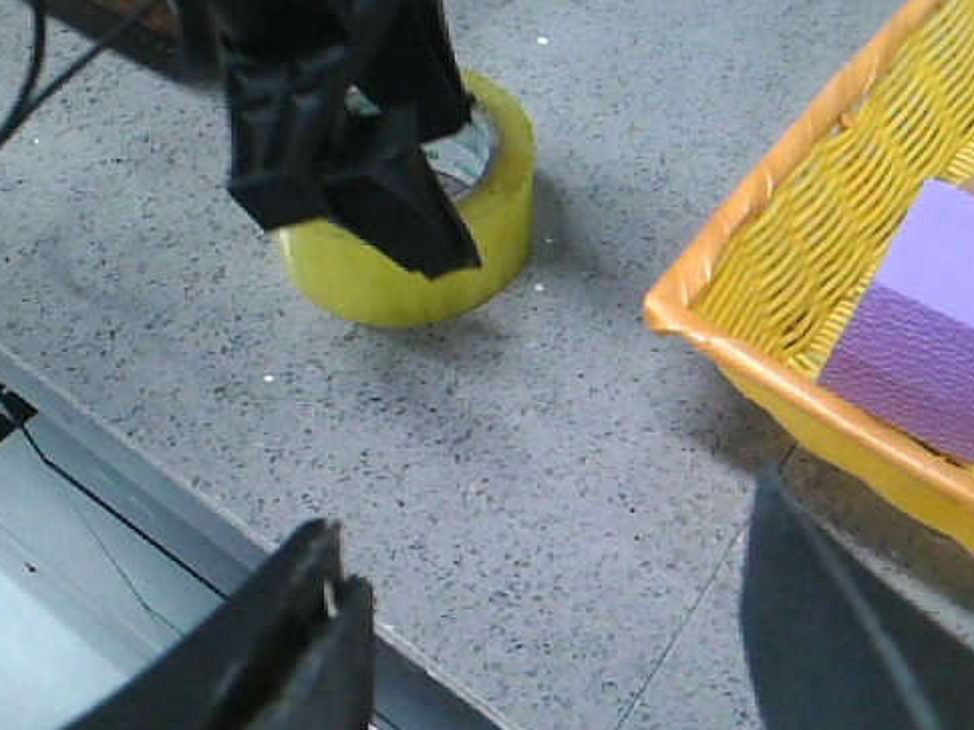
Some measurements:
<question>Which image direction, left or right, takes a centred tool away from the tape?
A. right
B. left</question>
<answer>A</answer>
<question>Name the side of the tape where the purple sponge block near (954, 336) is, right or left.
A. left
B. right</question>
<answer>B</answer>
